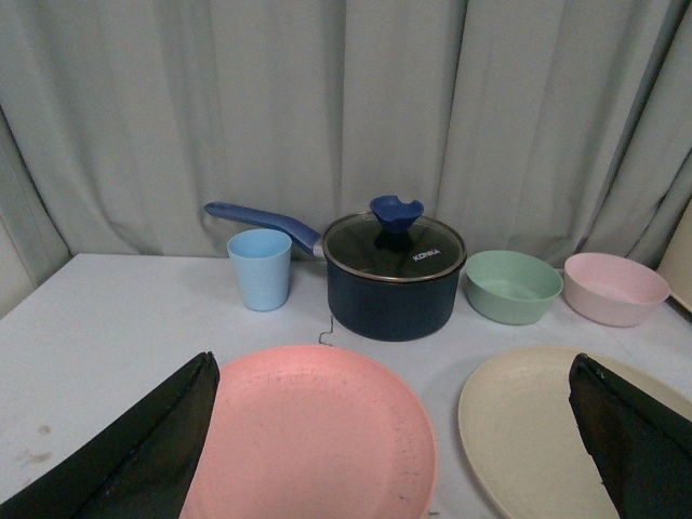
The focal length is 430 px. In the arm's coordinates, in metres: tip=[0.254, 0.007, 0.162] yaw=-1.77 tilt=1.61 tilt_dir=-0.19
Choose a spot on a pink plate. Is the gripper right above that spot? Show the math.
Pink plate: pixel (315, 439)
Going straight down, the gripper lands: below the picture
Gap right in the picture: about -0.027 m
Gap up in the picture: about 0.185 m
Picture right, in the arm's axes = (cos(yaw), sin(yaw)) = (cos(-1.77), sin(-1.77)) = (-0.198, -0.980)
Picture up, in the arm's axes = (-sin(yaw), cos(yaw)) = (0.980, -0.198)
Move = gap right * picture right + gap up * picture up = -0.027 * (-0.198, -0.980) + 0.185 * (0.980, -0.198) = (0.187, -0.010) m
Goal = tip + move = (0.254, 0.007) + (0.187, -0.010) = (0.441, -0.003) m
Length of the move = sqrt(0.187^2 + (-0.010)^2) = 0.187 m
Lined up (within 0.02 m)? 0.187 >= 0.02, so no
